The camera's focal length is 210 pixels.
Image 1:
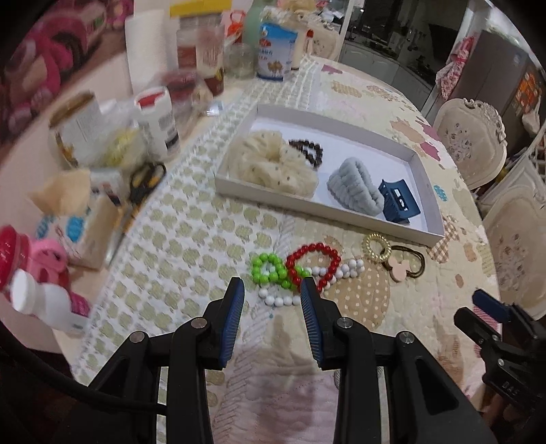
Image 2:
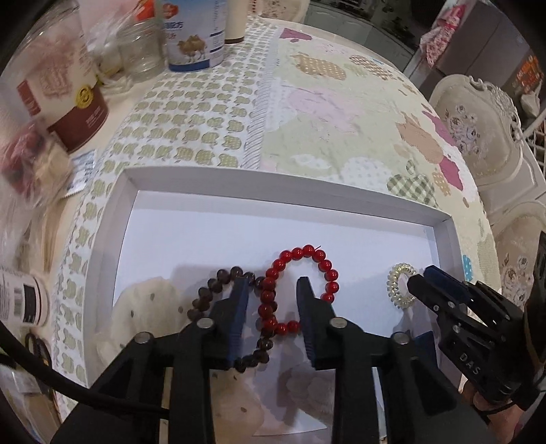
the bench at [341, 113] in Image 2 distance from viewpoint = 0.25 meters
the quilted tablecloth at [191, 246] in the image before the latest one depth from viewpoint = 0.22 meters
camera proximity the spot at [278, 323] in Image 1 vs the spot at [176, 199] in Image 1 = the spot at [278, 323] in Image 1
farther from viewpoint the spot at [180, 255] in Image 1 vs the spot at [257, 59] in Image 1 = the spot at [257, 59] in Image 1
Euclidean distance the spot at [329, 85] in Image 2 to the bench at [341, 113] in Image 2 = 0.08 meters
